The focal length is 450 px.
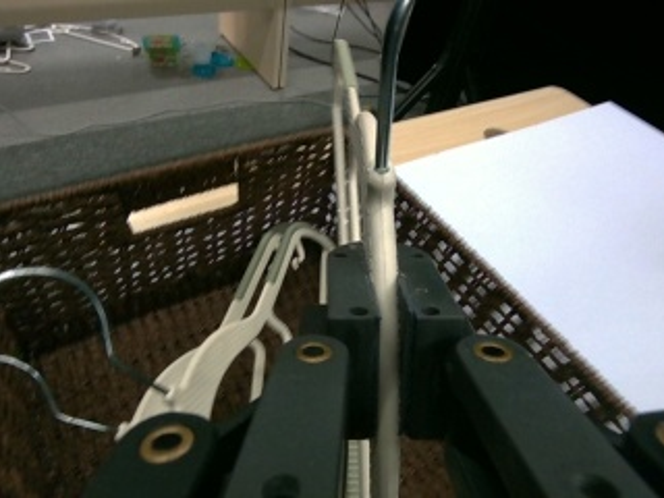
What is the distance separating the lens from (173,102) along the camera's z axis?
1.69 m

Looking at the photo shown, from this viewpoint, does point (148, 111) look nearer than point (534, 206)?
No

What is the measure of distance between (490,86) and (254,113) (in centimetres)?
85.9

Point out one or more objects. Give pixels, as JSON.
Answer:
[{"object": "loose steel hooks", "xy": [7, 360]}]

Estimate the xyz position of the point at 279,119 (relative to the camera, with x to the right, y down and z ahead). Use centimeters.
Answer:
(-20.0, -49.2, 171.2)

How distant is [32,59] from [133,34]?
0.44 meters

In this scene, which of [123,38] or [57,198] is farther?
[123,38]

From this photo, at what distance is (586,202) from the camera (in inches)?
21.02

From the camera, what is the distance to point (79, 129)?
151.6 centimetres

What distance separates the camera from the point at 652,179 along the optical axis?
1.941 feet

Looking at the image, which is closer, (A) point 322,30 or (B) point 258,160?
(B) point 258,160

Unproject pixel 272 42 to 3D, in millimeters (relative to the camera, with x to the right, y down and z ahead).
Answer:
(-226, -790, 1720)

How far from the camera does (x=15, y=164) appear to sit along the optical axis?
1.36 metres

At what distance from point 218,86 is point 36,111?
645 mm

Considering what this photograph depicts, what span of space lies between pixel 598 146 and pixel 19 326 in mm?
699

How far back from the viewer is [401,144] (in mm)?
592

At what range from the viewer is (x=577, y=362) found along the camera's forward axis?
0.761ft

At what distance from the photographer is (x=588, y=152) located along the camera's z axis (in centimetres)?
61.3
